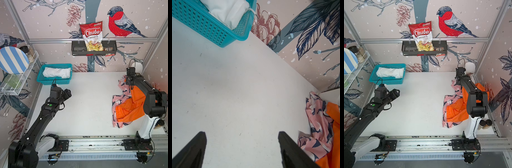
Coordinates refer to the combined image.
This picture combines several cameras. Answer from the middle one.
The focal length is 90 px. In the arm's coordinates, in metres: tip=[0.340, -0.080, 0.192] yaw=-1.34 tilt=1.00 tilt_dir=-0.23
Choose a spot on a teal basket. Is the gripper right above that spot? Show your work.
Teal basket: pixel (203, 21)
Going straight down, the gripper lands at: (202, 128)
Error right in the image ≈ -0.048 m
Error up in the image ≈ 0.236 m
Image right, in the arm's axes = (cos(yaw), sin(yaw)) = (cos(-1.34), sin(-1.34)) = (0.229, -0.973)
Image up, in the arm's axes = (-sin(yaw), cos(yaw)) = (0.973, 0.229)
Move = error right × image right + error up × image up = -0.048 × (0.229, -0.973) + 0.236 × (0.973, 0.229) = (0.219, 0.101) m
Target = tip + move = (0.340, -0.080) + (0.219, 0.101) = (0.559, 0.021) m
Length of the move = √(0.219² + 0.101²) = 0.241 m
Lined up (within 0.02 m)? 0.241 ≥ 0.02, so no
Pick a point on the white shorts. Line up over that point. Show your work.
White shorts: pixel (226, 10)
Going straight down, the gripper lands at: (202, 128)
Error right in the image ≈ 0.014 m
Error up in the image ≈ 0.351 m
Image right, in the arm's axes = (cos(yaw), sin(yaw)) = (cos(-1.34), sin(-1.34)) = (0.229, -0.973)
Image up, in the arm's axes = (-sin(yaw), cos(yaw)) = (0.973, 0.229)
Move = error right × image right + error up × image up = 0.014 × (0.229, -0.973) + 0.351 × (0.973, 0.229) = (0.345, 0.067) m
Target = tip + move = (0.340, -0.080) + (0.345, 0.067) = (0.685, -0.013) m
Length of the move = √(0.345² + 0.067²) = 0.351 m
Lined up already (within 0.02 m)? 0.351 ≥ 0.02, so no
